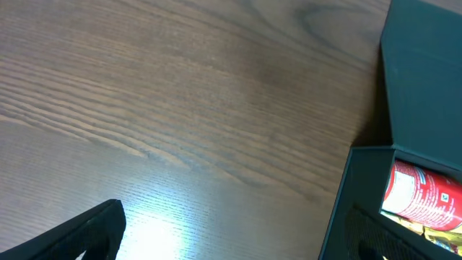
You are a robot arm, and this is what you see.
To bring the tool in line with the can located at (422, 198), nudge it right.
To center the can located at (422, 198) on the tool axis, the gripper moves 210 mm to the right and 108 mm down.
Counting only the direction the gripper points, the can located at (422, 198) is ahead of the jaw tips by 127 mm.
